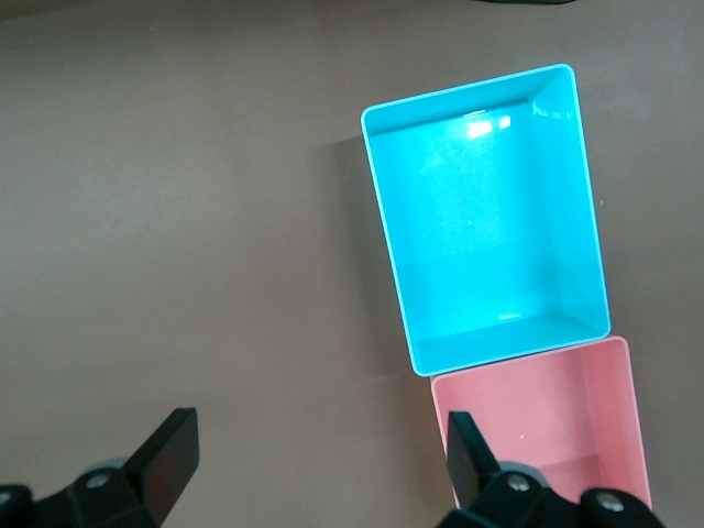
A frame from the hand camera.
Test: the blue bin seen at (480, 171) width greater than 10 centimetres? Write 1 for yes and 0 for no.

1

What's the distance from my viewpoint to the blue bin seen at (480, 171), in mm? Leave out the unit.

579

